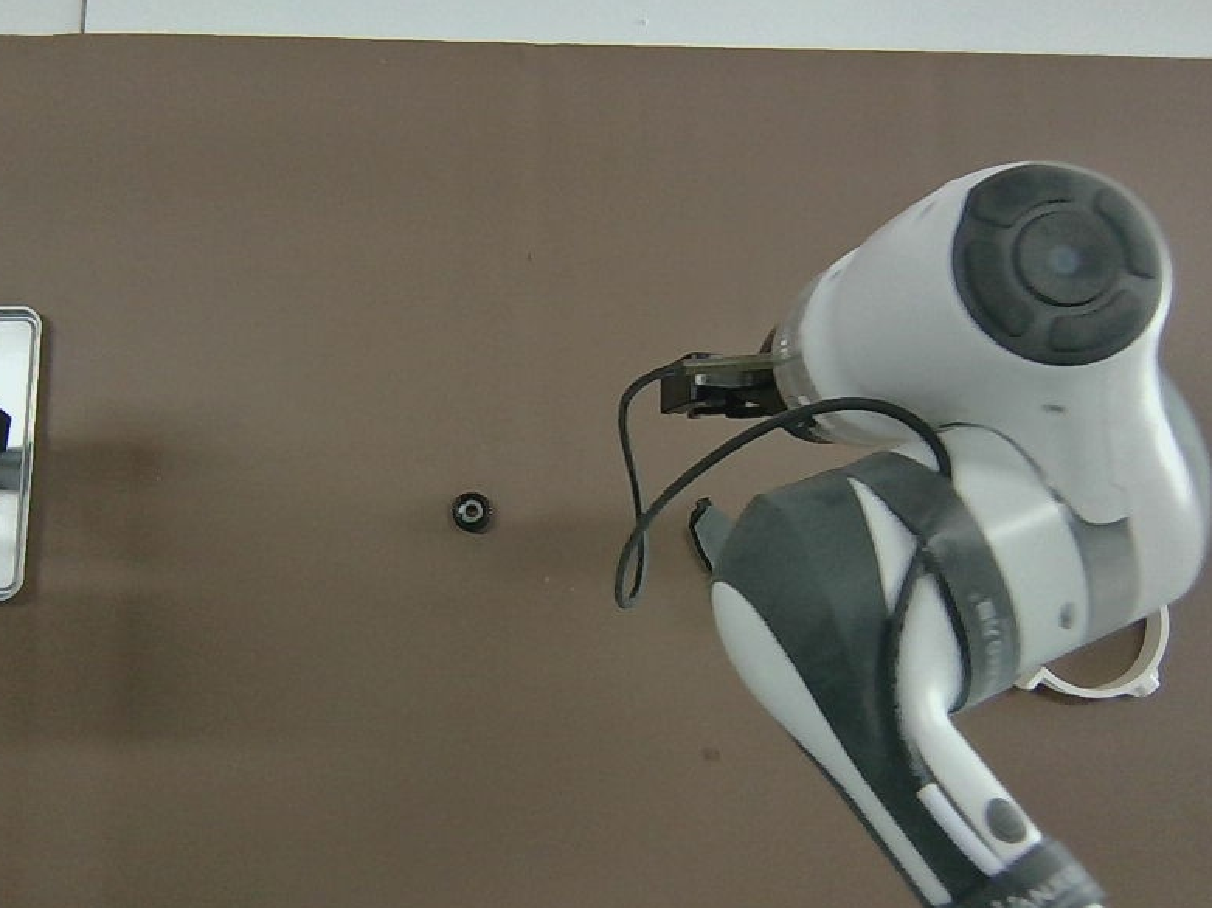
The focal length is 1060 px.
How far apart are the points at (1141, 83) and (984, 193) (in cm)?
73.3
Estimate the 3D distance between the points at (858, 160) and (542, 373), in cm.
33.4
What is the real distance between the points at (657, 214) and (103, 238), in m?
0.470
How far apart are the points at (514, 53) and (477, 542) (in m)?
0.428
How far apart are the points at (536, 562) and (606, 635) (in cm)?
8.1
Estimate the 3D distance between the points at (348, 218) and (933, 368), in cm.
63.2
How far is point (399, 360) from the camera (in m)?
0.893
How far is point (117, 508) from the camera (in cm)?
86.8
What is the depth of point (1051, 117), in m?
0.925
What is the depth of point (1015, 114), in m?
0.927
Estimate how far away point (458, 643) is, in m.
0.861
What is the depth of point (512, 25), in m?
0.933
